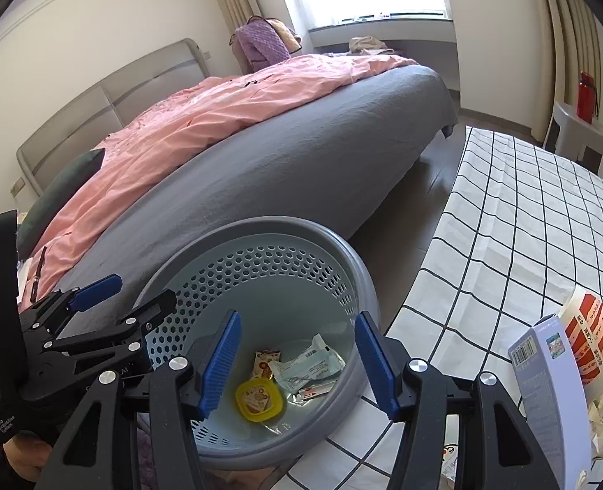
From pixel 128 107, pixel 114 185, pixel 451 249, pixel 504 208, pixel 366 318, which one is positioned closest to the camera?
pixel 366 318

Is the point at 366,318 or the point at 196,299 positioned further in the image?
the point at 196,299

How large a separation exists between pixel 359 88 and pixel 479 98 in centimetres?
142.5

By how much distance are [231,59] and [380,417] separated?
110.99 inches

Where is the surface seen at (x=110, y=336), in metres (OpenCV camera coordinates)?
(-0.105, 0.049, 0.102)

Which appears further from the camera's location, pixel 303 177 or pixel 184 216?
pixel 303 177

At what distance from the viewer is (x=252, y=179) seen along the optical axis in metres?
0.383

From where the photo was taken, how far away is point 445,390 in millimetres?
60

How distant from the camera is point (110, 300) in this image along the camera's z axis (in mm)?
269

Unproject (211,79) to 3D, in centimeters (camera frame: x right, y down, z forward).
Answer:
(-71.5, -134.2, 163.3)

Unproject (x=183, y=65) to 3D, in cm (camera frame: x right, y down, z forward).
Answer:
(-104.5, -162.6, 165.6)

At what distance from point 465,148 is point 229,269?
39.0 cm

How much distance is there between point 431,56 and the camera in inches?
58.35

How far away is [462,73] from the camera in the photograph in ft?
3.864

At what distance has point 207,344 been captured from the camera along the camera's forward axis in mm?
90

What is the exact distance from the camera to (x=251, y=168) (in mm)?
387

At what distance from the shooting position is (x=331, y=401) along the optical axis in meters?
0.133

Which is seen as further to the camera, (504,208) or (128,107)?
(128,107)

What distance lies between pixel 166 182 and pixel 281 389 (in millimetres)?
412

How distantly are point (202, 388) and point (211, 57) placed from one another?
2.683 metres

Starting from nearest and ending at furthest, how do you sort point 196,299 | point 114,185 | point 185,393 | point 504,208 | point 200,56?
point 185,393 → point 504,208 → point 196,299 → point 114,185 → point 200,56

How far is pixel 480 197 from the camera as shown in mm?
243

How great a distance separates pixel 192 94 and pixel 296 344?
6.008 feet
